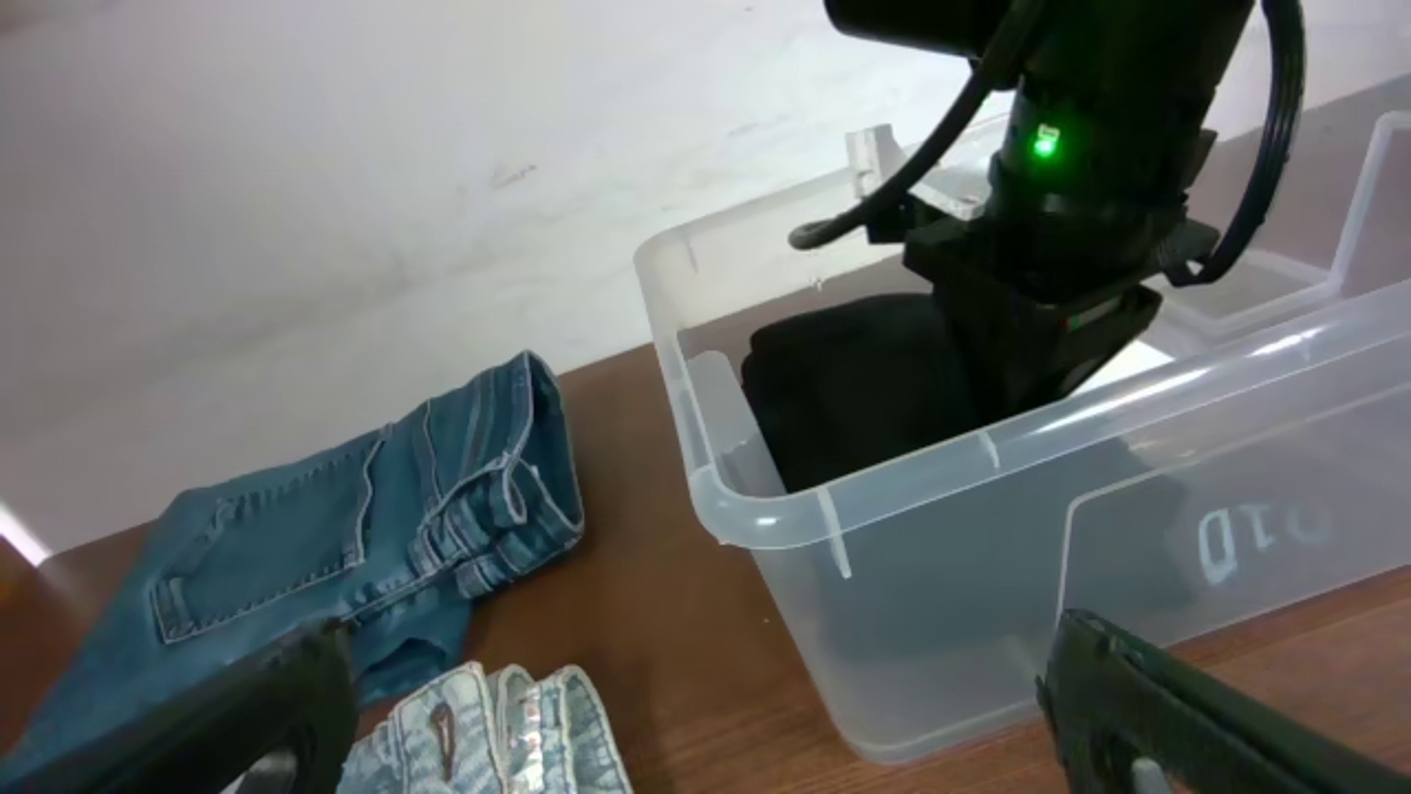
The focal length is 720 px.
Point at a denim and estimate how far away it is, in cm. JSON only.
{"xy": [375, 532], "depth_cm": 40.7}
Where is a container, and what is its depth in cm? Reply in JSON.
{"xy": [1187, 497], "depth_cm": 20.7}
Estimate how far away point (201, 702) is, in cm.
6.9
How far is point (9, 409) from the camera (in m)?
0.597
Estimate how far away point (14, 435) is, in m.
0.608
